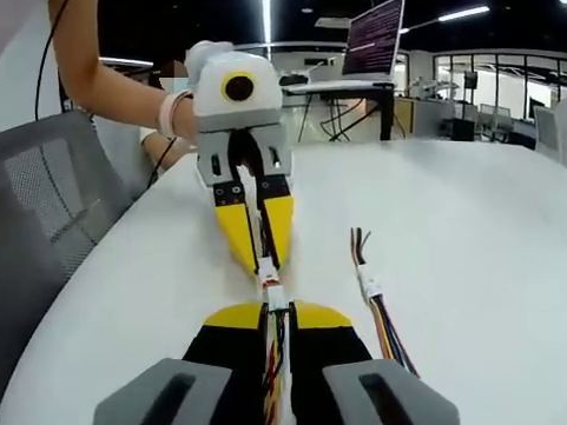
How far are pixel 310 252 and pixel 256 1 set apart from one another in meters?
4.598

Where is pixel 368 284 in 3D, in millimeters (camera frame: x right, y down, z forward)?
(63, 54, 172)

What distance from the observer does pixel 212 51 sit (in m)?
0.184

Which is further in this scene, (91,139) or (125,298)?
(91,139)

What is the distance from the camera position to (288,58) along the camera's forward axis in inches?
200.84

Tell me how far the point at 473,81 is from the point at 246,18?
14.436 feet

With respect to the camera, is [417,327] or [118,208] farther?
[118,208]

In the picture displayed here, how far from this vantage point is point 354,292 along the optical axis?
173 mm

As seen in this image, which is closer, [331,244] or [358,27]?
[331,244]

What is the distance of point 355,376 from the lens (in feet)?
0.179

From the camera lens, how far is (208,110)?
191mm

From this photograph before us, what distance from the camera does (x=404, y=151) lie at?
1.692 feet

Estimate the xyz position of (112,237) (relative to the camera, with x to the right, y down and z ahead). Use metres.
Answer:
(-0.202, 0.033, 0.245)

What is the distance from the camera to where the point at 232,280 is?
0.625 ft

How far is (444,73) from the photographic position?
4436 mm

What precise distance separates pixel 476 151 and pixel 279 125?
0.632m

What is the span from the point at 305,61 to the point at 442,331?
20.294ft

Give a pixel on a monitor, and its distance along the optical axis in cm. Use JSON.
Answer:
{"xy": [374, 34], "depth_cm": 53.0}

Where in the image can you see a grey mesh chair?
(31, 214)
